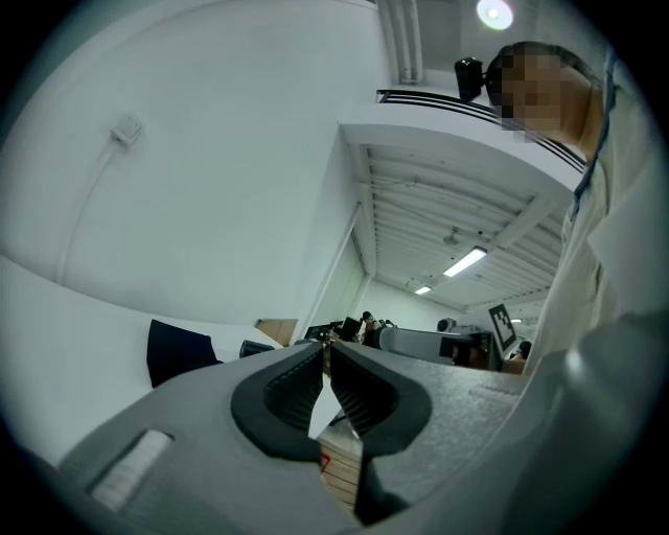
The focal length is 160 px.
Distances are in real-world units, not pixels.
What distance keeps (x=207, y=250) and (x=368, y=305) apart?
4.452 metres

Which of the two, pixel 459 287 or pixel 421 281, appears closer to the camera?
pixel 459 287

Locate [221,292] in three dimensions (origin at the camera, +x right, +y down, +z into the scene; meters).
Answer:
(-0.576, 0.146, 0.725)

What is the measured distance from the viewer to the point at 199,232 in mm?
543

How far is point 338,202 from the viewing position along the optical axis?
1.633 meters

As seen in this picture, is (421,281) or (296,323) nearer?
(296,323)

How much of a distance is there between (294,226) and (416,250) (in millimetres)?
2856

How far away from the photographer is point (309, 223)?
1.295 meters

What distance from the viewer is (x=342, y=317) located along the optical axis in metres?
4.303

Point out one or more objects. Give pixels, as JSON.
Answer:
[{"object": "bag", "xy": [179, 352]}]

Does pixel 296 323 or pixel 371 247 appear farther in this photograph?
pixel 371 247

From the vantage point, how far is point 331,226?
1701 millimetres

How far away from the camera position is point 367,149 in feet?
5.096

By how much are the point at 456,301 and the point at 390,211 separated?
13.536 feet

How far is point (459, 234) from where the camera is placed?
205.6 cm

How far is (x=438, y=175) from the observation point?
55.64 inches

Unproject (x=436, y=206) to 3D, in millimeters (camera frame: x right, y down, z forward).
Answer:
(1432, -791, 1852)

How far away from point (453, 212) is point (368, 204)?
3.982ft
